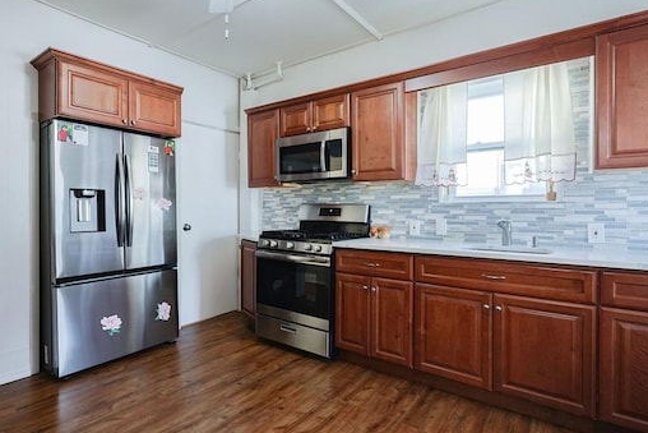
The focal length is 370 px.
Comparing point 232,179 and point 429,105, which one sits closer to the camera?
point 429,105

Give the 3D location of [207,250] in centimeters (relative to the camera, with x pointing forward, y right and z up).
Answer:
(400, -129, -38)

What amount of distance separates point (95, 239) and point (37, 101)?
1089 millimetres

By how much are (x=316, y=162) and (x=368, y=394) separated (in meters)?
1.92

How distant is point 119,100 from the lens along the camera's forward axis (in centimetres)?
277

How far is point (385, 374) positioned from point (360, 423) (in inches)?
26.6

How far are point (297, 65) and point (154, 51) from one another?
1434mm

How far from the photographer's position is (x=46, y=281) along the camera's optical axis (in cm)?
256

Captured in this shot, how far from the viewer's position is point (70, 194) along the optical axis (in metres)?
2.55

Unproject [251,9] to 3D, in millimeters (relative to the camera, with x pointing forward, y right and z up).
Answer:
(2854, -569, 1613)

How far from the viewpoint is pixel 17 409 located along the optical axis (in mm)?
2122

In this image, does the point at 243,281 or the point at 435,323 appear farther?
the point at 243,281

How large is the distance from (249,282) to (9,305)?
1.86 metres

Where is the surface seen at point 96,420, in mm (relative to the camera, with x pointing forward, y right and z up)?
(2031, -1292, -1155)

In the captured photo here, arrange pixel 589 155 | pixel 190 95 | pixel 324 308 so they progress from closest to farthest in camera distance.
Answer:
pixel 589 155 < pixel 324 308 < pixel 190 95

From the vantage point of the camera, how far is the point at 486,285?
2280mm

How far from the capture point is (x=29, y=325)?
258 cm

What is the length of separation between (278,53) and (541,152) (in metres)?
2.55

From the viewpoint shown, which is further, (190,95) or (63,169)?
(190,95)

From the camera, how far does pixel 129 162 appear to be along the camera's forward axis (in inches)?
113

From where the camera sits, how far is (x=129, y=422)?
6.66ft

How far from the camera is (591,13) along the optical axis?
8.25 feet

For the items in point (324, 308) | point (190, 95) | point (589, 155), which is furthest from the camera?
point (190, 95)
